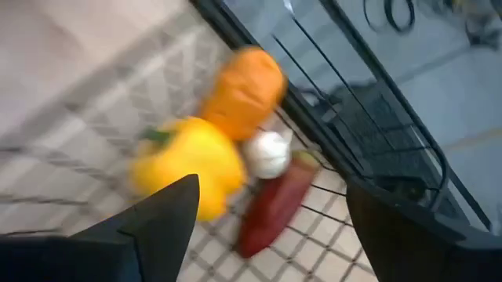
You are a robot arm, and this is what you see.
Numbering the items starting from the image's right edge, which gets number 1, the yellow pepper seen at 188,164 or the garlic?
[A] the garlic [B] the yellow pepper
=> [A] the garlic
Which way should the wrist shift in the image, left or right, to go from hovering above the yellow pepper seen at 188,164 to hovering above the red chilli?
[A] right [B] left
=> [A] right
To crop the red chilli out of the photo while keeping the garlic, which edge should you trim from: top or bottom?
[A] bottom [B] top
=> [A] bottom
